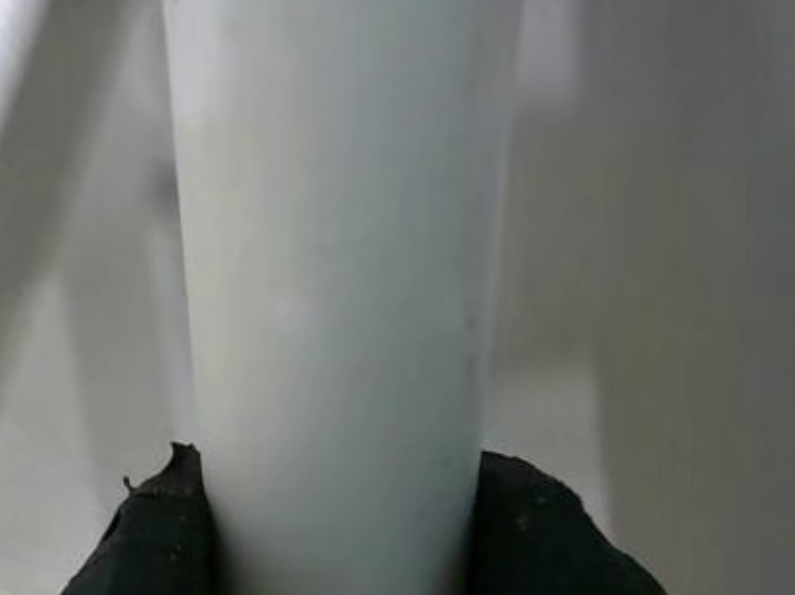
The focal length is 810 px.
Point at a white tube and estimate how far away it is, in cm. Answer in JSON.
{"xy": [342, 48], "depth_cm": 6.3}
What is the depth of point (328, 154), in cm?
6.5
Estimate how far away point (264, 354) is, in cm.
7.2
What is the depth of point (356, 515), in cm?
7.6
